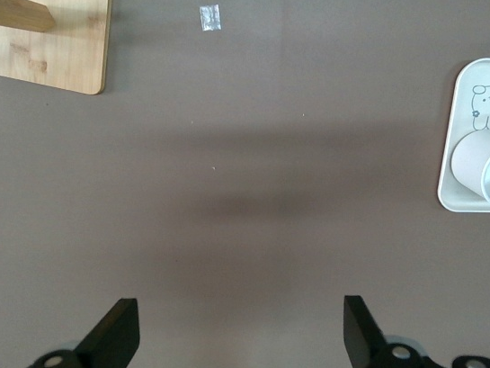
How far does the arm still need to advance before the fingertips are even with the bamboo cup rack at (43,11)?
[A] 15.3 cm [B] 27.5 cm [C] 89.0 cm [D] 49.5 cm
[B]
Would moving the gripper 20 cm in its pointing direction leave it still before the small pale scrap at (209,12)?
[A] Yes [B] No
[A]
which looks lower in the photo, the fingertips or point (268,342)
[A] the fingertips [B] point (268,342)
[B]
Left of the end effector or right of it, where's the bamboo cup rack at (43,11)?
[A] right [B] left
[B]
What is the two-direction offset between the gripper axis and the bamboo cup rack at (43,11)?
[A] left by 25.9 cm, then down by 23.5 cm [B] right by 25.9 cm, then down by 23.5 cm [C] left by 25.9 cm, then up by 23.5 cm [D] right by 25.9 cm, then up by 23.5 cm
[C]
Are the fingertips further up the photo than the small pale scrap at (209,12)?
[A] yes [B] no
[B]
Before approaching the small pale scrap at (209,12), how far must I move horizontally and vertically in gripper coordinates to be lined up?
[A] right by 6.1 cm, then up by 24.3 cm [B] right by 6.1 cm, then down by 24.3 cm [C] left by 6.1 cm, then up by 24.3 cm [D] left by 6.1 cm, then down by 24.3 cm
[C]
